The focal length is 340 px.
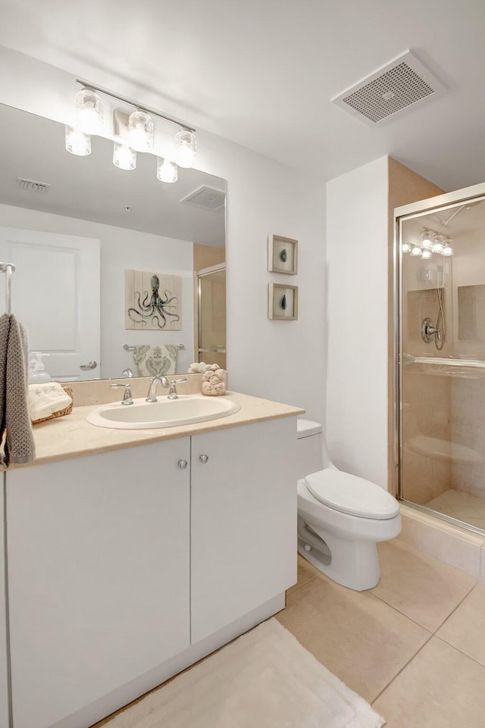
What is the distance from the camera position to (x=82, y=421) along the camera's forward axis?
122 cm

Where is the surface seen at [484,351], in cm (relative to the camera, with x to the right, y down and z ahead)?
(133, -7, 187)

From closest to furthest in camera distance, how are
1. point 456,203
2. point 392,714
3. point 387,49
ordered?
1. point 392,714
2. point 387,49
3. point 456,203

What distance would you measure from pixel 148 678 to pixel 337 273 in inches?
88.4

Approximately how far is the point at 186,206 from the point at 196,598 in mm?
1724

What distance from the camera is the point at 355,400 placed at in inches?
87.7

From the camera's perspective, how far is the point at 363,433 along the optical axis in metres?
2.18

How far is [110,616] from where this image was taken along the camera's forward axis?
0.98 metres

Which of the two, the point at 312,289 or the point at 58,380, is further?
the point at 312,289

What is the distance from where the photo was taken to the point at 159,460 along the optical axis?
1.04 meters

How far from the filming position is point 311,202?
227 cm

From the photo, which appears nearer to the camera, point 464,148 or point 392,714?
point 392,714

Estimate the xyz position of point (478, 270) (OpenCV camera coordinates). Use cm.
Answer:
(133, -53, 192)

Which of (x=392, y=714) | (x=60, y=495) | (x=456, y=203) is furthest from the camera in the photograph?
(x=456, y=203)

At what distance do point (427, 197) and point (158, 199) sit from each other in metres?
1.86

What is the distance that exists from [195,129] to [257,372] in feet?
4.31

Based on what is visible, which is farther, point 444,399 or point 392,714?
point 444,399

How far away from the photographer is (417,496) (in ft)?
6.91

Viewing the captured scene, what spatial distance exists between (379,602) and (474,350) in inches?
54.8

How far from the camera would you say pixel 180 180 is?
1700mm

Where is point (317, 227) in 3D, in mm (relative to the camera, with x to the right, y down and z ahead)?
(512, -926, 2309)

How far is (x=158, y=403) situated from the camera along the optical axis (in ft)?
4.93

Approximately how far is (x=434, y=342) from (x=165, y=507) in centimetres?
184
